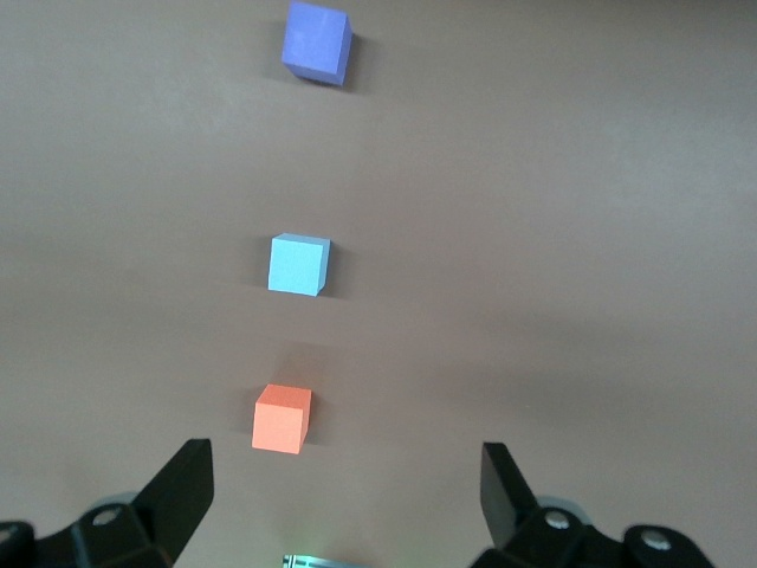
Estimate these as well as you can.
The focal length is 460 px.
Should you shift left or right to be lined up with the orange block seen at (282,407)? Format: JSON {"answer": "left"}
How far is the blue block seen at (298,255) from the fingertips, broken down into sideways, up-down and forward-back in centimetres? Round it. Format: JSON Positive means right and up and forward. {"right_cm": -8, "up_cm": 5, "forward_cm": 37}
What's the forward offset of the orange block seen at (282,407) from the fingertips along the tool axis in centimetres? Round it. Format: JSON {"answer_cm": 40}
